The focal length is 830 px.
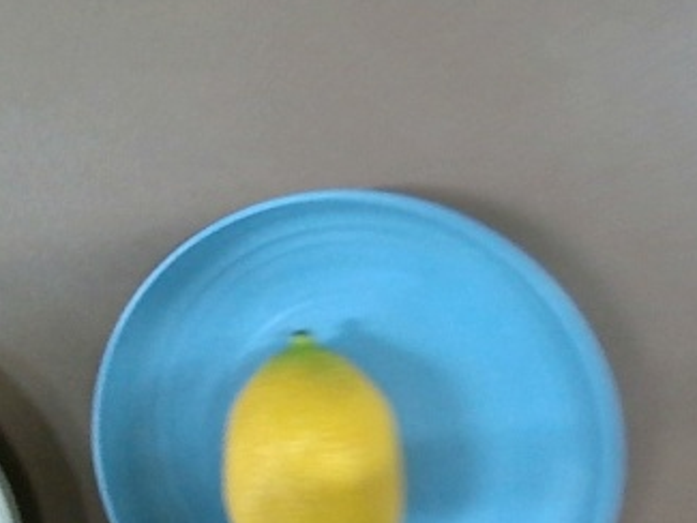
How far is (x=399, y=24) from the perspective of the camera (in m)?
0.31

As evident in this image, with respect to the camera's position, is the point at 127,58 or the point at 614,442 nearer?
the point at 614,442

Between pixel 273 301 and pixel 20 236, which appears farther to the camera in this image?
pixel 20 236

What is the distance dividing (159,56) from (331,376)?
0.14 m

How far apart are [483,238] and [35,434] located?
0.675 feet

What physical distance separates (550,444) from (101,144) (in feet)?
0.68

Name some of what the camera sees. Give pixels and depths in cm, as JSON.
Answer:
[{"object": "lemon", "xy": [312, 464], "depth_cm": 27.5}]

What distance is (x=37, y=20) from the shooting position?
1.125ft

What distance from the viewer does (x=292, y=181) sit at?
12.90 inches

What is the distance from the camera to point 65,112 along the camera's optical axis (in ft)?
1.13

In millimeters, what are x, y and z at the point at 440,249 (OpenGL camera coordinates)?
(34, 4, -303)

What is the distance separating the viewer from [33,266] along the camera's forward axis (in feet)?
1.16

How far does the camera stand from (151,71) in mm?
335

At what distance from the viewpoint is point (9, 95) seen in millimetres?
349

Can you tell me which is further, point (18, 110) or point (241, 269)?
point (18, 110)

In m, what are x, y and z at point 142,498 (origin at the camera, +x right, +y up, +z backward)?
(-0.080, -0.094, -0.336)

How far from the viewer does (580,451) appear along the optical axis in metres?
0.30

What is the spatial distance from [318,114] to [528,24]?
0.09m
